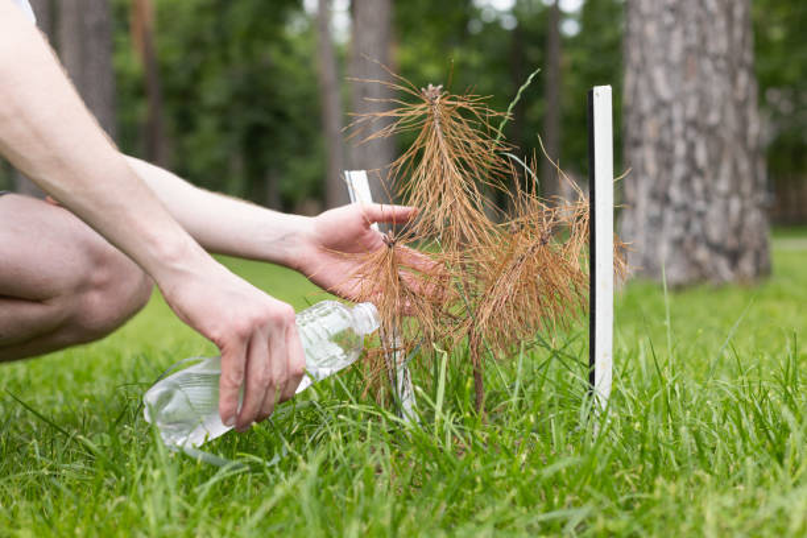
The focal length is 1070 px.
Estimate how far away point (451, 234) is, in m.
1.02
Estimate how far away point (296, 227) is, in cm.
113.9
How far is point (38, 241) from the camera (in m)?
1.04
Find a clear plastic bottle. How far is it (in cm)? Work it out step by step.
Position in the image: (201, 380)
Edge pixels: (150, 422), (377, 314)
Apparent size = √((377 - 150)² + (422 - 314)²) = 251 px
True size ≈ 24.4 cm
Distance = focal length · true size / apparent size = 1070 · 24.4 / 251 = 104.0 cm
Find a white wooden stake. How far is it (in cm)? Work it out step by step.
Position in the image: (601, 241)
Edge pixels: (601, 86), (601, 410)
Apparent size = 410 - 86 = 324 px
True size ≈ 28.3 cm
Distance = focal length · true size / apparent size = 1070 · 28.3 / 324 = 93.5 cm
